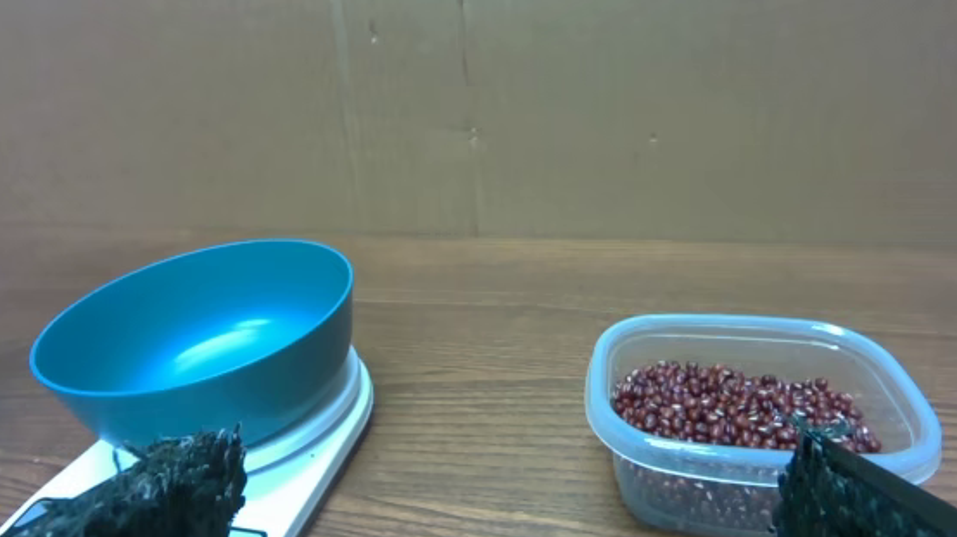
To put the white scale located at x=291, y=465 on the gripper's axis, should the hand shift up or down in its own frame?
Down
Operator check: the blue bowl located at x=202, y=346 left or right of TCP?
Left
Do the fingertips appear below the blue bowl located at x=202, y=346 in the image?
Yes
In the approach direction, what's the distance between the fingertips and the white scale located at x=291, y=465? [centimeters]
16.4cm
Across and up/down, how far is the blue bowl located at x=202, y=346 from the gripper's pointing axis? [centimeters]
22.0cm left, then 14.5cm down
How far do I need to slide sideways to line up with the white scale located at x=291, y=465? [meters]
0.129m left
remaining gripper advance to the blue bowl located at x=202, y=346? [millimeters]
251mm
